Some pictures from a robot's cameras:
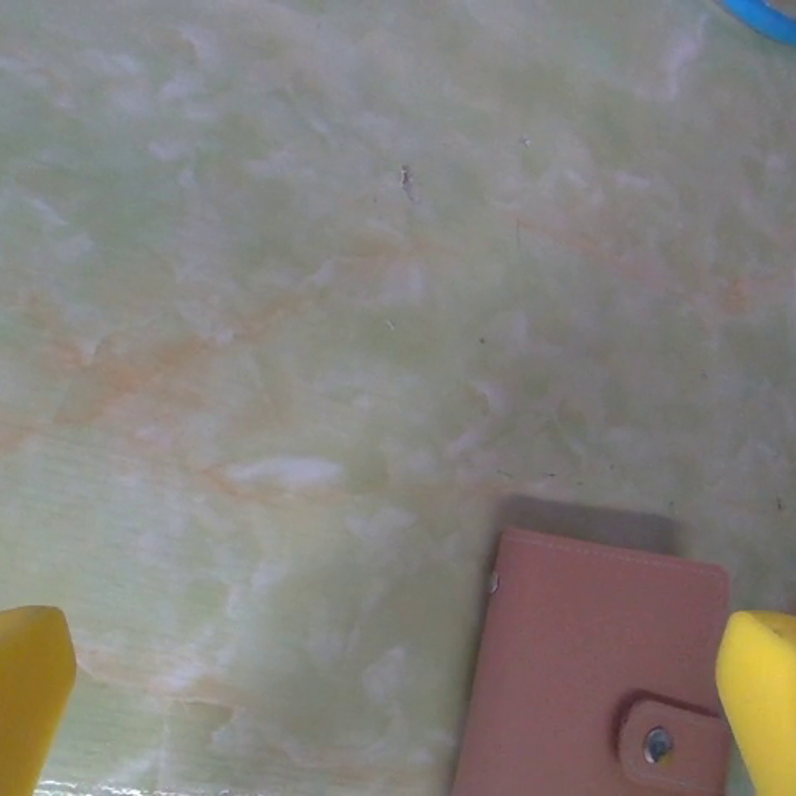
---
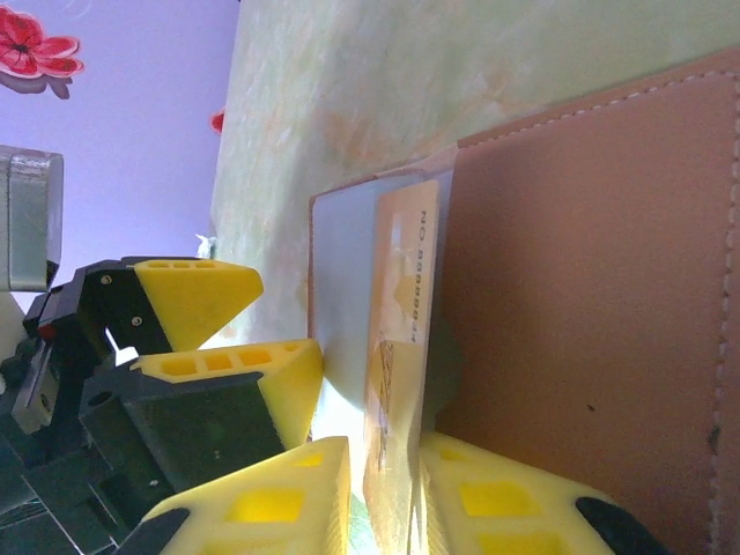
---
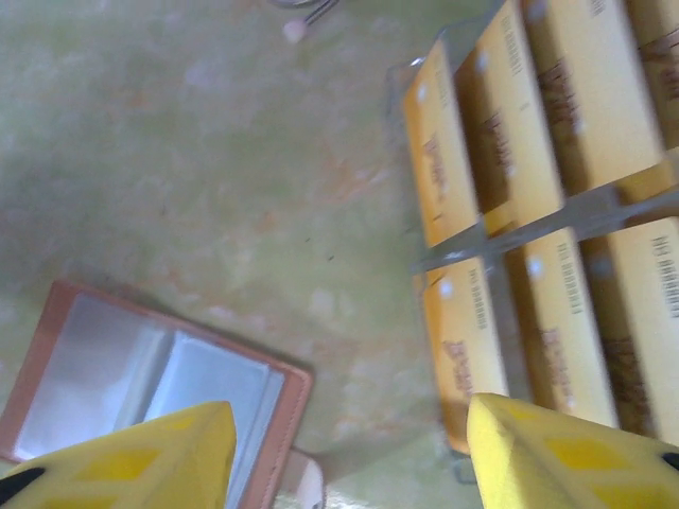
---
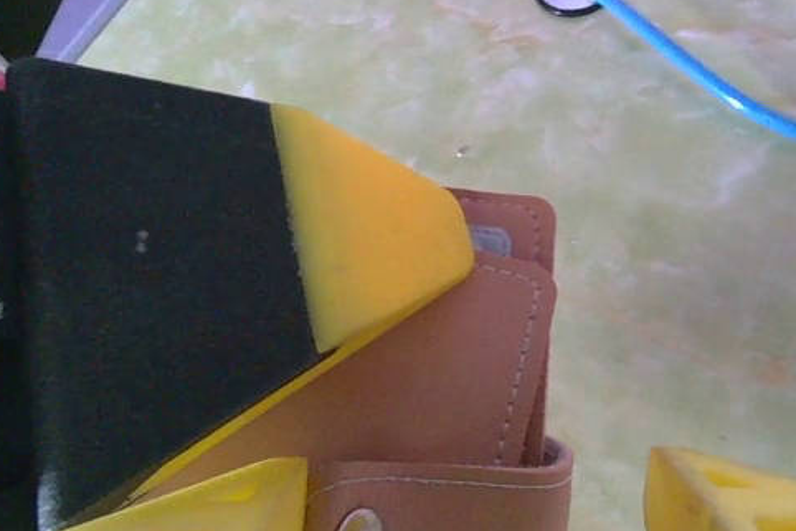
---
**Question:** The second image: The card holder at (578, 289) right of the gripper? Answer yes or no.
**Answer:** Yes.

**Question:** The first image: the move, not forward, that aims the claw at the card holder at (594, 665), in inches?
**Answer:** 2.2 to the right, 3.3 down

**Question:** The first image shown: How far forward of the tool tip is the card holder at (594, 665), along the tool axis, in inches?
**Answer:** 2.2

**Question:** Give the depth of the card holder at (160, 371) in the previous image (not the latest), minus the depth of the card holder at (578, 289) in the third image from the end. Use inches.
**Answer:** 5.8

